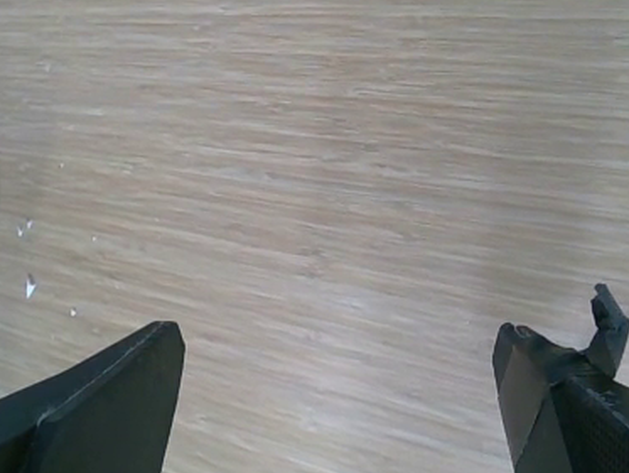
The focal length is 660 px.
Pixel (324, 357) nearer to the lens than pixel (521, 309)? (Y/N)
N
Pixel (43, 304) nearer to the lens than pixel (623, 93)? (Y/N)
N
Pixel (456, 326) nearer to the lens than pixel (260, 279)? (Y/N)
Y
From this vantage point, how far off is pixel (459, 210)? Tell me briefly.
Approximately 13.1 in.
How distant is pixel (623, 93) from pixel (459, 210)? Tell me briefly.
Approximately 3.6 in.
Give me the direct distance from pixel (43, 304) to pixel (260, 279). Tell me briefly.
Close to 7.3 in.
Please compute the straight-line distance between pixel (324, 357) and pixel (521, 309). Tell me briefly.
About 4.4 in, straight-line.
